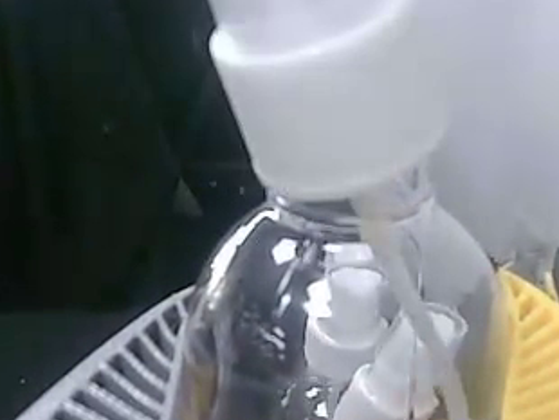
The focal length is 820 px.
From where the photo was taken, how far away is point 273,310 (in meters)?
0.110

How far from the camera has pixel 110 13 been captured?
60.3cm

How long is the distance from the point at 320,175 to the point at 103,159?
559mm

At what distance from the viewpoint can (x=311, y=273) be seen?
107 mm

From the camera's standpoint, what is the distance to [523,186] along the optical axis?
1.591 meters

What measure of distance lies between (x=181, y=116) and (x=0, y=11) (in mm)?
189

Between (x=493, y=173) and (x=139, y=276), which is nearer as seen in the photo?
(x=139, y=276)

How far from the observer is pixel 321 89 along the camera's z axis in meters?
0.094

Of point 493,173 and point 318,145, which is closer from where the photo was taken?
point 318,145

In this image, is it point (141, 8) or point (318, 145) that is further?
point (141, 8)

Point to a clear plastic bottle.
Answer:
[305,323]

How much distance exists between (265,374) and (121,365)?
0.018 m

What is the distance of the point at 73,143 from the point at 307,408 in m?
0.544

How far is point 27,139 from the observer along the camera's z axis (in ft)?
1.994

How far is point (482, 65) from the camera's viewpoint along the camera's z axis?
5.651ft

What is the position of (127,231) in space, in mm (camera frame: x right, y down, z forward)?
(-122, 17, 672)

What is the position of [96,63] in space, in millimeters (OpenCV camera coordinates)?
(-134, -108, 608)

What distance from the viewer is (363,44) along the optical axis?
92 mm
